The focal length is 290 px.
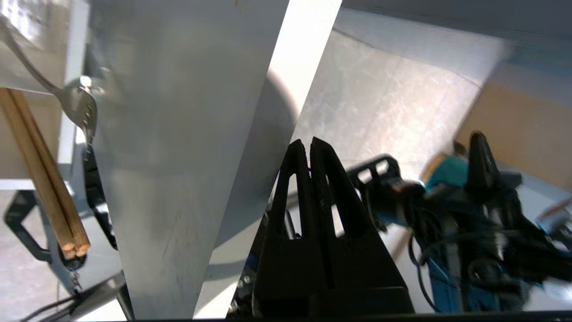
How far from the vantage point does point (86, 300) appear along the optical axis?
34.1cm

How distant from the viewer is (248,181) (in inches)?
4.40

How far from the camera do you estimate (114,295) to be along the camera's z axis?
339 mm

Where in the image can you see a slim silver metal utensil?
(76,105)
